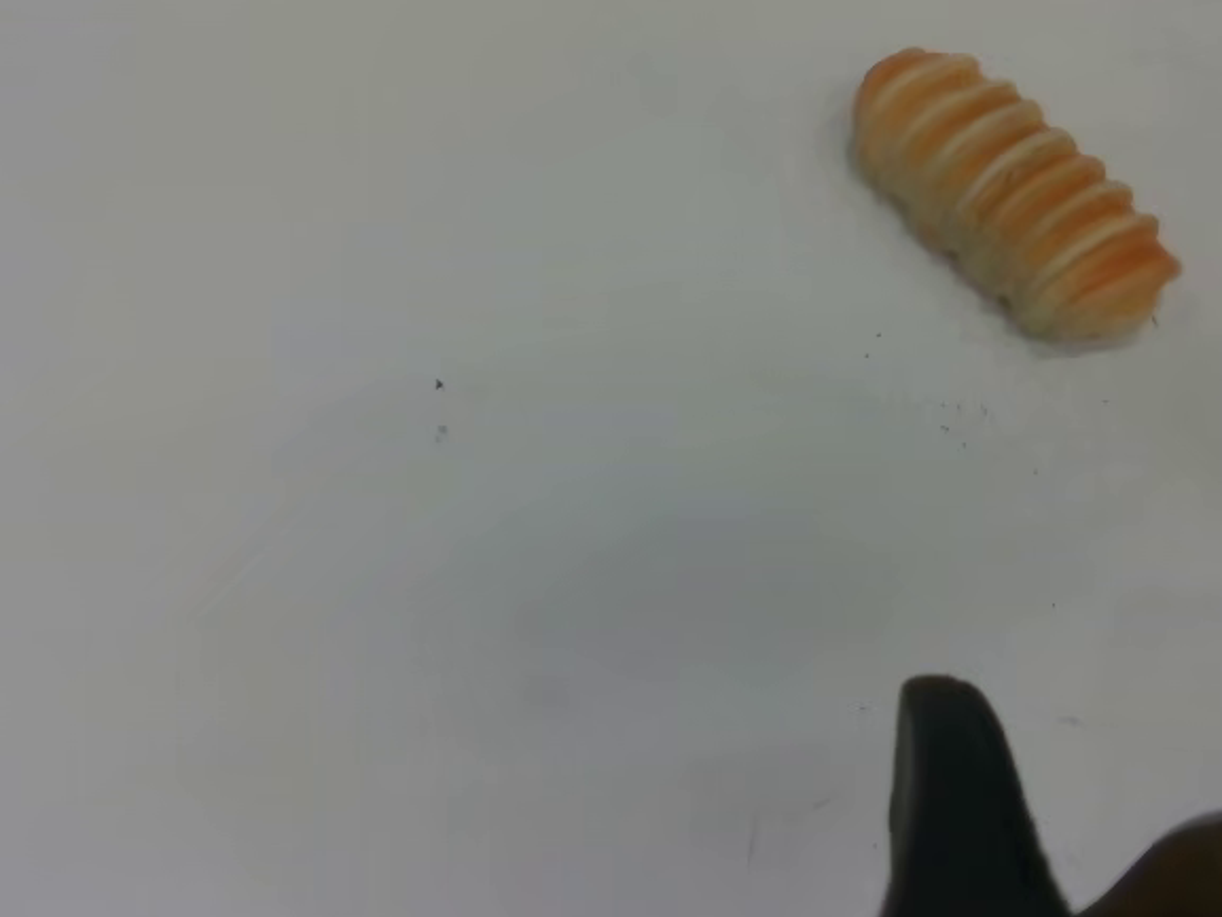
[request] Compute the real length of the bread. Tell me briefly.
[reply] around 0.145 m
